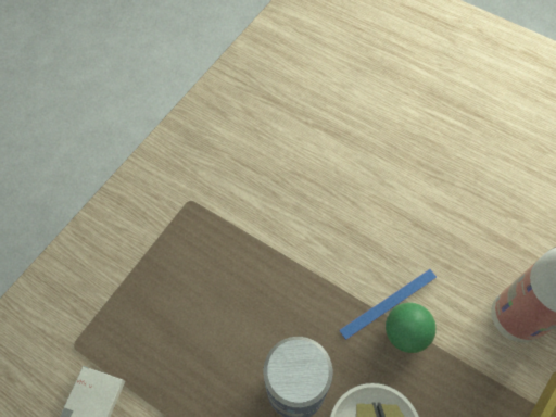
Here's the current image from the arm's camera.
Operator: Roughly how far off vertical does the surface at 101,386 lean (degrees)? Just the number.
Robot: 90
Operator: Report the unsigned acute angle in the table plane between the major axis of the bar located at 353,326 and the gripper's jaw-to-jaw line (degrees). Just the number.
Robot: 35
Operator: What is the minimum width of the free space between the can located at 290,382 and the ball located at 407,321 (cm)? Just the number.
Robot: 8.5
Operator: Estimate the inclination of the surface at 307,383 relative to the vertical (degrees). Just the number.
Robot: 90
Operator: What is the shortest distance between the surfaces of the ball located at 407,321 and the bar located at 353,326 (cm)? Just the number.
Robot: 1.3
